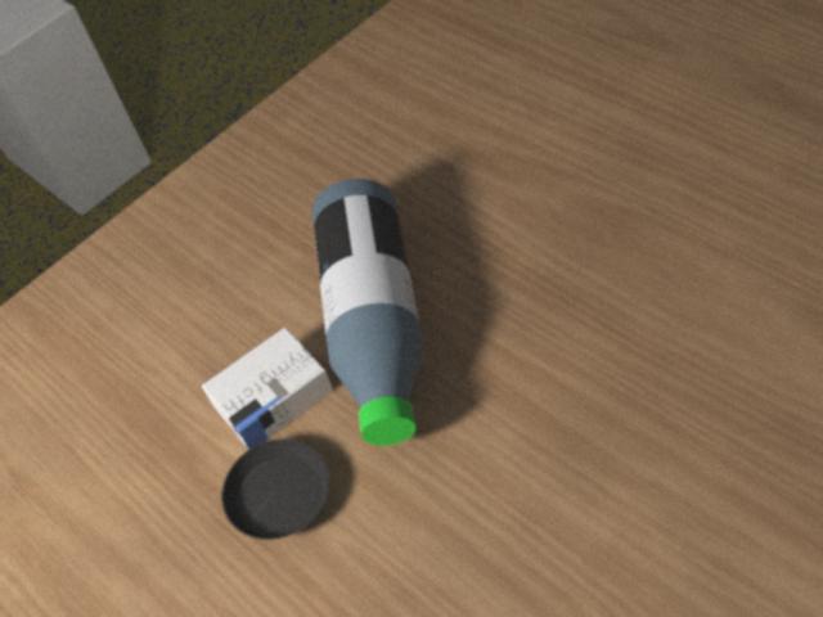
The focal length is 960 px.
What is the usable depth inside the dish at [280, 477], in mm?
9

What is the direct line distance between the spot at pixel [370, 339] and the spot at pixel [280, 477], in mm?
95

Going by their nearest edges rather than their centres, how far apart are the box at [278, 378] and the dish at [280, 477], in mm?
5

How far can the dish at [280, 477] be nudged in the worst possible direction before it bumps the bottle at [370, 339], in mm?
27

